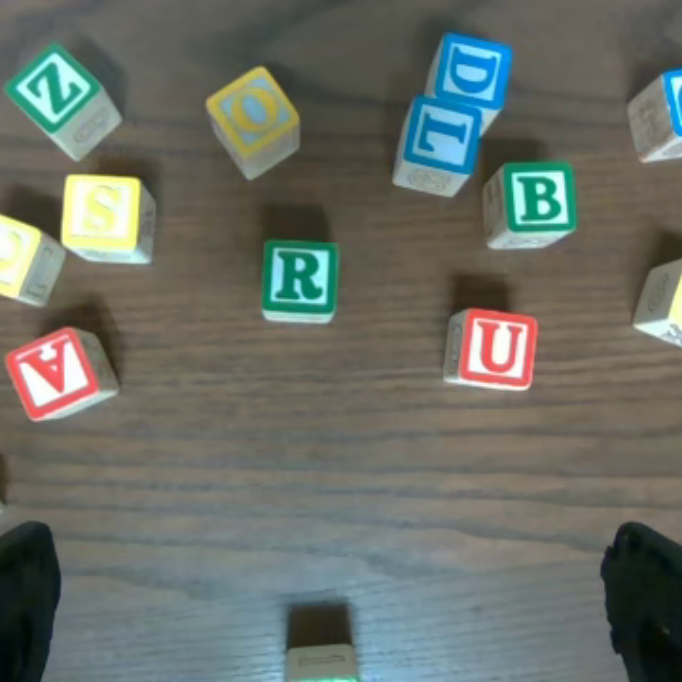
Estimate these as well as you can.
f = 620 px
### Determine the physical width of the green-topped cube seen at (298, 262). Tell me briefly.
I'd estimate 0.030 m.

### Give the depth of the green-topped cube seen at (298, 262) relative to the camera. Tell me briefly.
Estimated at 0.250 m.

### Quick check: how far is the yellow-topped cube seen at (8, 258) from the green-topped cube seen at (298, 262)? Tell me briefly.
Close to 0.116 m.

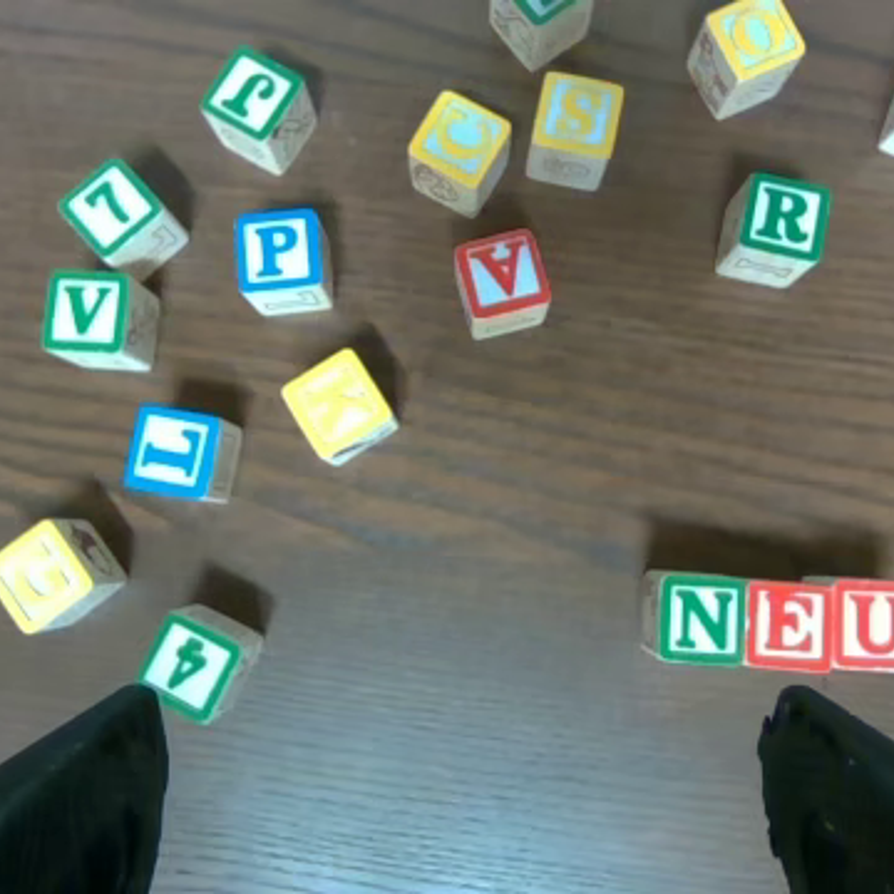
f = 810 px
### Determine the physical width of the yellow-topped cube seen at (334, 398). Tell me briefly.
I'd estimate 0.031 m.

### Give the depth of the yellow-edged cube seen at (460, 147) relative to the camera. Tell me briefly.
Estimated at 0.297 m.

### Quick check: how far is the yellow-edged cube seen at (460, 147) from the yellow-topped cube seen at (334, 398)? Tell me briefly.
Close to 0.104 m.

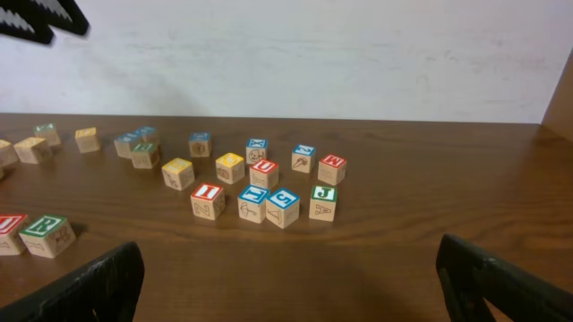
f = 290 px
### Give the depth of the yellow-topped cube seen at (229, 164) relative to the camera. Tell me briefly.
Estimated at 0.399 m.

